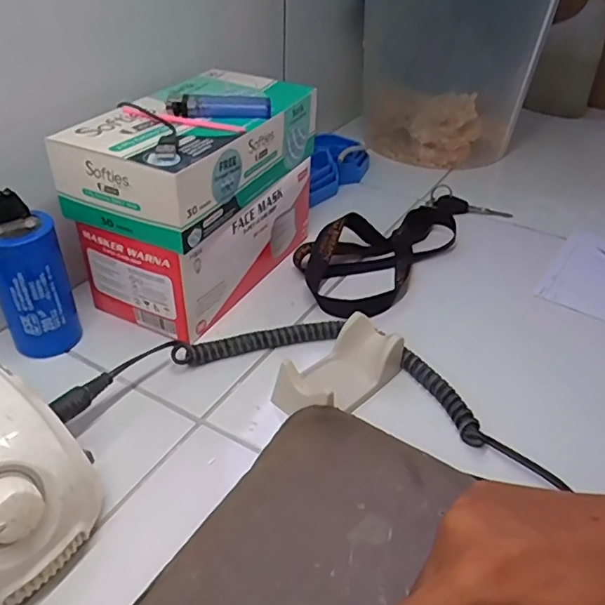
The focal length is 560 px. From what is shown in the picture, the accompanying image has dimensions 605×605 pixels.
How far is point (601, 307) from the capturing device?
49.8cm

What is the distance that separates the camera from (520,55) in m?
0.72

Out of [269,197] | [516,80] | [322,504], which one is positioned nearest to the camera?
[322,504]

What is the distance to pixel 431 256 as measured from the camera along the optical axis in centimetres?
56.1

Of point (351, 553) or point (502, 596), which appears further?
point (351, 553)

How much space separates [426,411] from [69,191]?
29.7 cm

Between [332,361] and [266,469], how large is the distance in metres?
0.11

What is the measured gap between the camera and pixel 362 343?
16.50 inches

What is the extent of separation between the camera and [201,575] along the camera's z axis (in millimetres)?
292

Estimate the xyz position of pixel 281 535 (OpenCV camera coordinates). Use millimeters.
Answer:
(-12, 130, 311)

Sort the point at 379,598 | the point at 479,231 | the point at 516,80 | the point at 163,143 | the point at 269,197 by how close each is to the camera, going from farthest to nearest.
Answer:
the point at 516,80
the point at 479,231
the point at 269,197
the point at 163,143
the point at 379,598

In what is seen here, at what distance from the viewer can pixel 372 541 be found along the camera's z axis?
31.0 cm

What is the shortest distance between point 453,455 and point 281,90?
342 mm

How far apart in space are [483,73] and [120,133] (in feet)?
1.84

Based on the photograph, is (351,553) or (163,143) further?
(163,143)

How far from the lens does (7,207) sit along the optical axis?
0.38 metres

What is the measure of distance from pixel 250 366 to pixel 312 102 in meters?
0.24

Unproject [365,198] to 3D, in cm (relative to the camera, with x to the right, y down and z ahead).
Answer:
(8.7, -14.4, 77.5)

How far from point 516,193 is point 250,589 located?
90.5 cm

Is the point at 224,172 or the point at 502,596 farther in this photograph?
the point at 224,172

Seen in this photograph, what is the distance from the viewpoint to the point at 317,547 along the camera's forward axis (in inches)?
12.08

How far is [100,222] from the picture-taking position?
1.324 feet

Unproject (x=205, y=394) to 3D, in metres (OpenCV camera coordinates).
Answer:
(-0.069, 0.066, 0.400)
